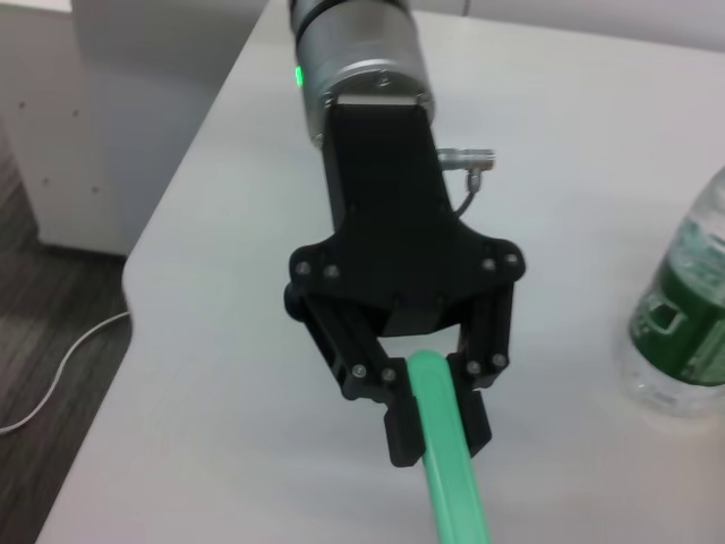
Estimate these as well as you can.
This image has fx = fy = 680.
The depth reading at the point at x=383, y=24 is 10.8 inches.
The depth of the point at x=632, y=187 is 19.7 inches.
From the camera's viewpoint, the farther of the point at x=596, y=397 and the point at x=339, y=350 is the point at x=596, y=397.
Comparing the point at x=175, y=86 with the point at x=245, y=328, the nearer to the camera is the point at x=245, y=328.
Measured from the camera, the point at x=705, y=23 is 26.2 inches away.
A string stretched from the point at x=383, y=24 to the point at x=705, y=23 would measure 20.6 inches.
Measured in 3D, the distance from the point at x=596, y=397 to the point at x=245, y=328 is 7.6 inches.
